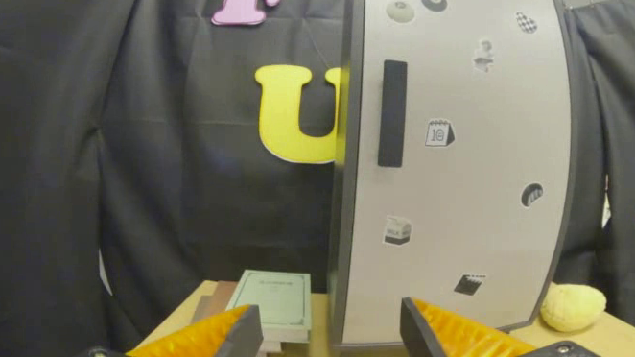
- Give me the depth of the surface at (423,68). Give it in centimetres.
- The camera is 36.0cm from the surface at (423,68).
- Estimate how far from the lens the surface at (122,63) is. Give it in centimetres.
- The surface at (122,63) sits about 80.1cm away.
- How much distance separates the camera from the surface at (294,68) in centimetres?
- Depth: 85.0cm.
